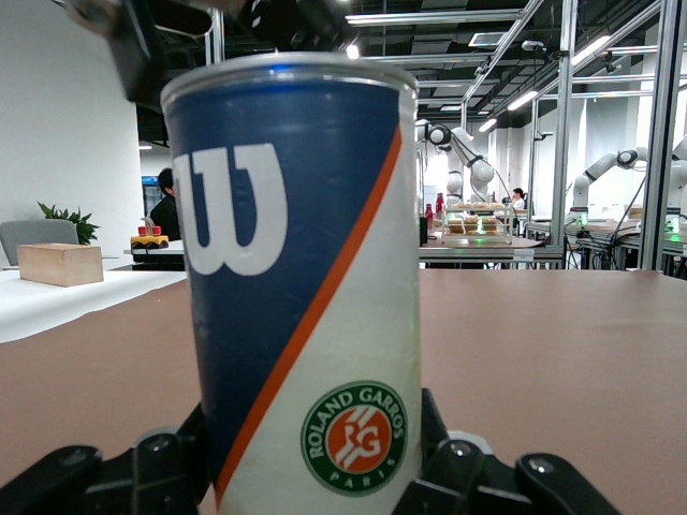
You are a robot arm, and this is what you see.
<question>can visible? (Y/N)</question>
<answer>Y</answer>
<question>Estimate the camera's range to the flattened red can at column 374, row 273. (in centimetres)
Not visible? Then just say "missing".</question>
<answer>missing</answer>
